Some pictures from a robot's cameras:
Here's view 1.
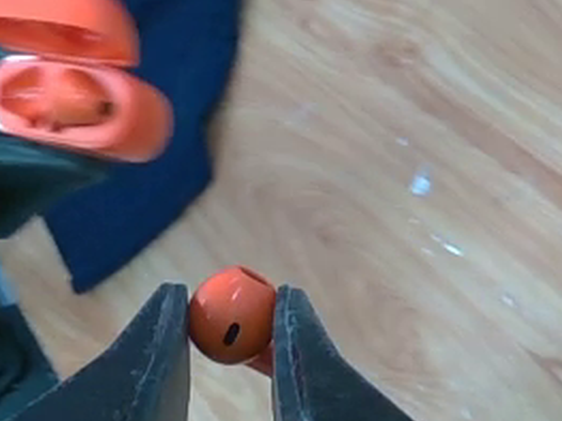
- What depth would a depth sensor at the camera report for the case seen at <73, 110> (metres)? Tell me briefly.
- The case seen at <73, 110> sits about 0.196 m away.
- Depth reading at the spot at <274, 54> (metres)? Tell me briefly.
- Roughly 0.516 m.
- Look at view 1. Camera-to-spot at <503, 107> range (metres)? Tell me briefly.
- I'd estimate 0.426 m.
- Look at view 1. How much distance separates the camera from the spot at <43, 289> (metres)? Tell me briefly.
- I'd say 0.529 m.
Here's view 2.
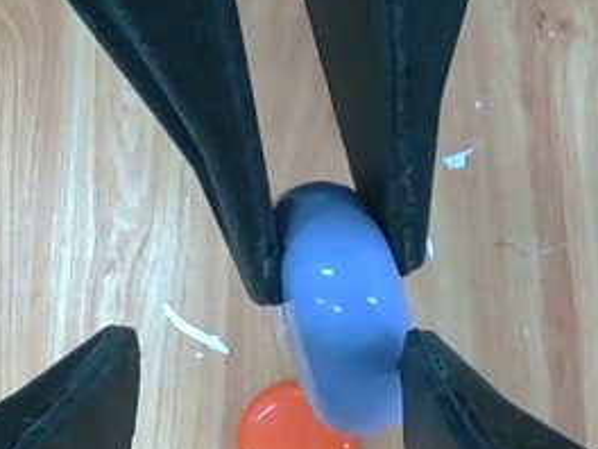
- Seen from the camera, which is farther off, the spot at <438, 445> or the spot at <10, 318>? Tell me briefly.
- I'd go with the spot at <10, 318>.
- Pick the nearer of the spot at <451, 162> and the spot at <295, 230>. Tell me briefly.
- That would be the spot at <295, 230>.
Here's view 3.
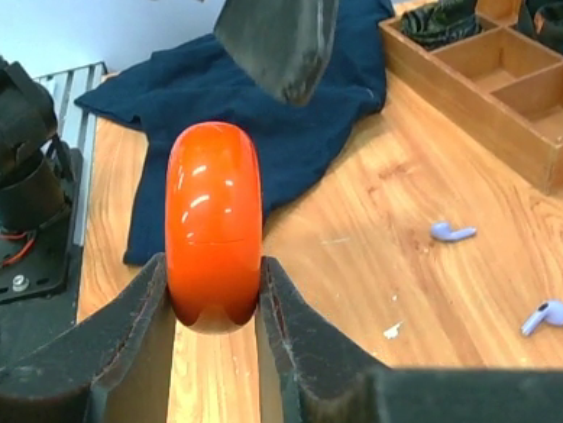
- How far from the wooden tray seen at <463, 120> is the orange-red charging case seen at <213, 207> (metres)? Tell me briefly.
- Estimated: 0.456 m.
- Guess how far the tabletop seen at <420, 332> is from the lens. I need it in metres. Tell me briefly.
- Around 0.382 m.
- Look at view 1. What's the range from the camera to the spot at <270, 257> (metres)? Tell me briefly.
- About 0.456 m from the camera.
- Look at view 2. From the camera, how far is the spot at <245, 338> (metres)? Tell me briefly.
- 0.369 m from the camera.
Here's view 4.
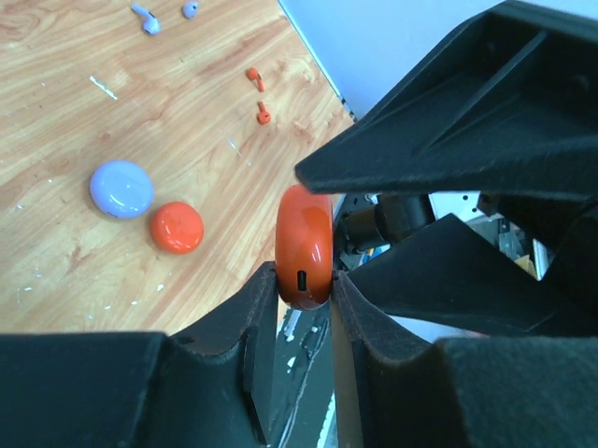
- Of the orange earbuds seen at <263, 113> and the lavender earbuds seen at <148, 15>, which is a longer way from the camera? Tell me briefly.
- The orange earbuds, by depth.
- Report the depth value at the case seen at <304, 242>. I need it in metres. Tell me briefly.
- About 0.120 m.
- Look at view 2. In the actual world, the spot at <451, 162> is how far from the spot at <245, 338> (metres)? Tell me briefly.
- The distance is about 0.120 m.
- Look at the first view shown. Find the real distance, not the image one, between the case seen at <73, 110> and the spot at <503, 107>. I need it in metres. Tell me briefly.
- My estimate is 0.283 m.
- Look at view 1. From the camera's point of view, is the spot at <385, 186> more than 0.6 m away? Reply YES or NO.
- NO.
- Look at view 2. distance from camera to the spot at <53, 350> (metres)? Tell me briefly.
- Close to 0.366 m.
